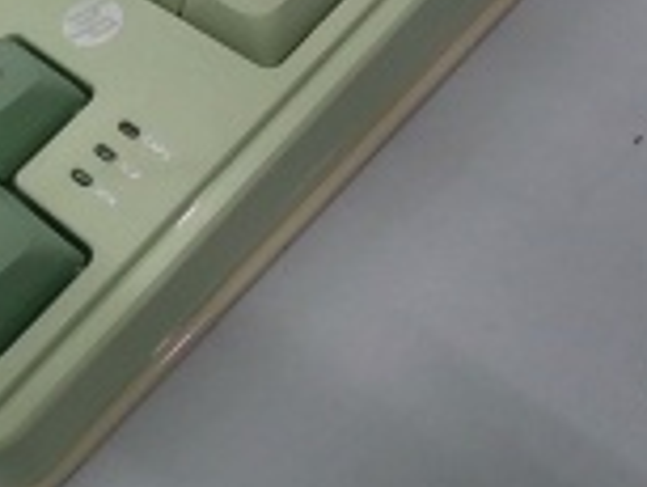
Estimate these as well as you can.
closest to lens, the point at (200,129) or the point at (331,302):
point at (200,129)
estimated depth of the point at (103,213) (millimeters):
123
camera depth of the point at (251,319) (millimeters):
150
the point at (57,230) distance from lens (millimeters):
124
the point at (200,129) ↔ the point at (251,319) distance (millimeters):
36
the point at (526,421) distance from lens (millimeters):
145
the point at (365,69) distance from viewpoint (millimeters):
139
